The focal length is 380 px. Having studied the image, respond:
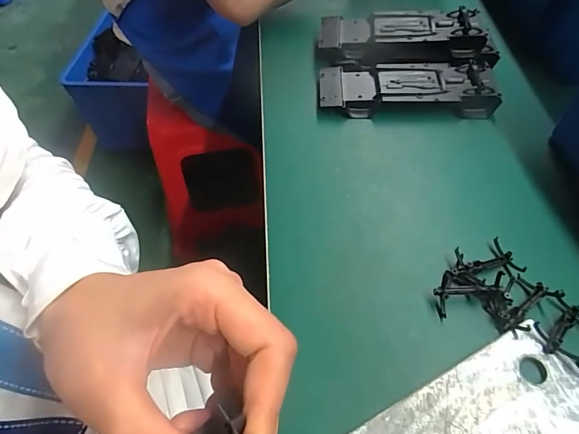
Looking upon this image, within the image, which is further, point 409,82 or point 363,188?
point 409,82

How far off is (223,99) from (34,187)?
0.47m

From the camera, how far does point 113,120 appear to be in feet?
4.13

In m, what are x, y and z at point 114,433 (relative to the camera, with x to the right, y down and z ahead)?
(-0.063, 0.078, 0.137)

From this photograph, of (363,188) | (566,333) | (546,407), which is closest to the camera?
(546,407)

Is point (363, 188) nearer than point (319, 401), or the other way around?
point (319, 401)

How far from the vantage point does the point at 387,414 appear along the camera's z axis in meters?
0.25

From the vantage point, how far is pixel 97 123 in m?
1.28

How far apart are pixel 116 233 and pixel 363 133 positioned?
27.0 centimetres

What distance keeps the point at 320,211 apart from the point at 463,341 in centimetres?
15.8

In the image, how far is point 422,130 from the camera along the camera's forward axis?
1.359 ft

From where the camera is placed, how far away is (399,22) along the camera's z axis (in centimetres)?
47.4

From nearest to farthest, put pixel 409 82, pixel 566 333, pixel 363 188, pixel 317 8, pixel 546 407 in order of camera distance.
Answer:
pixel 546 407 < pixel 566 333 < pixel 363 188 < pixel 409 82 < pixel 317 8

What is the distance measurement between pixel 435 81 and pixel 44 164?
400 millimetres

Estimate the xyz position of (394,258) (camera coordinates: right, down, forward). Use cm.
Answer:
(9.1, 3.6, 32.9)

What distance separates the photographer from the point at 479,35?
1.476 feet

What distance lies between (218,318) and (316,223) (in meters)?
0.20

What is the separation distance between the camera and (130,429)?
0.14 meters

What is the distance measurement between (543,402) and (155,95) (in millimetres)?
831

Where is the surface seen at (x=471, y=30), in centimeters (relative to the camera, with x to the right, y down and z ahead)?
(21.4, -22.0, 44.9)

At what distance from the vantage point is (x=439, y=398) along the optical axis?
0.26 m

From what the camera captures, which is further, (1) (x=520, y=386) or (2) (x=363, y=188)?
(2) (x=363, y=188)

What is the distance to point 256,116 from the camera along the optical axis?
73.9 centimetres
